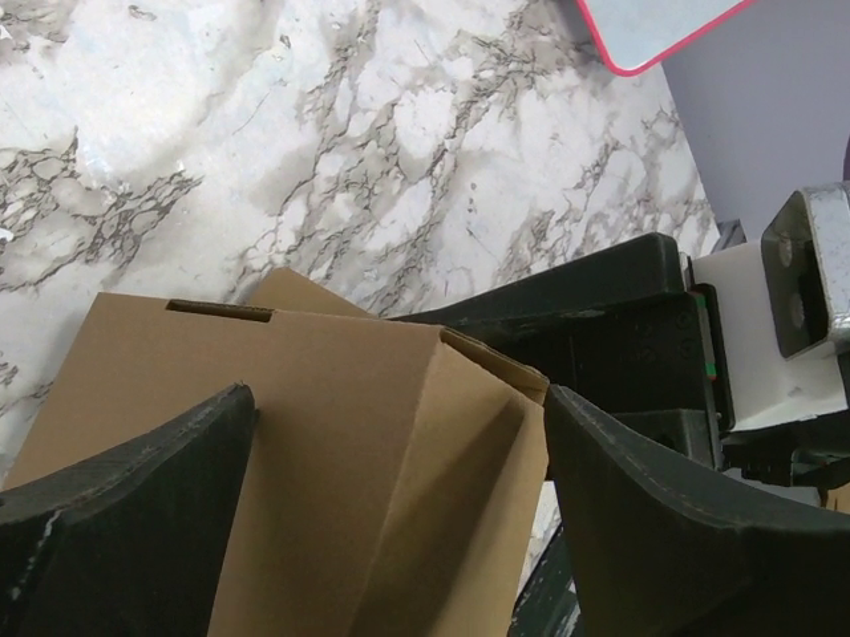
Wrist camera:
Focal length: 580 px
**Question:** In a straight line, how far is the box at (379,540) from the fingertips? In meters, please. No need to be exact.
**Answer:** 0.04 m in a straight line.

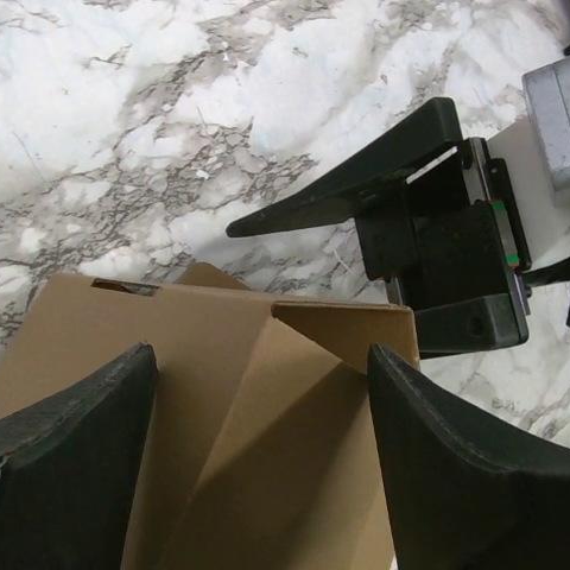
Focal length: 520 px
**Question:** In a straight line, how far is the box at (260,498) from the fingertips? In meters, please. No need to be exact.
**Answer:** 0.04 m in a straight line.

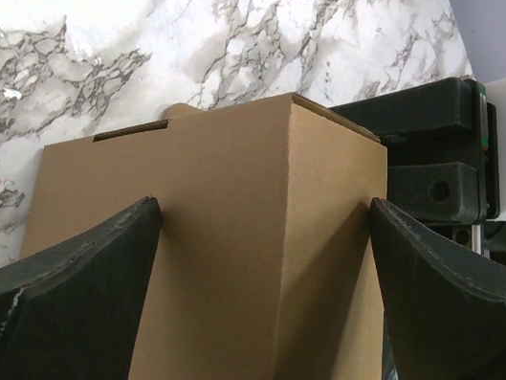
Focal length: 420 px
**Question:** In a straight line, how far is the box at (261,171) from the fingertips? In meters, please. No need to be exact.
**Answer:** 0.03 m in a straight line.

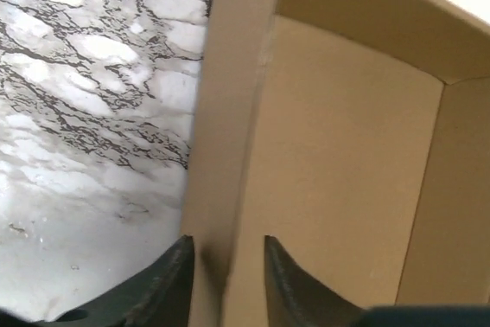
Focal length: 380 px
**Question:** In a straight line, how far is the box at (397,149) from the fingertips? In meters, please. No need to be exact.
**Answer:** 0.15 m in a straight line.

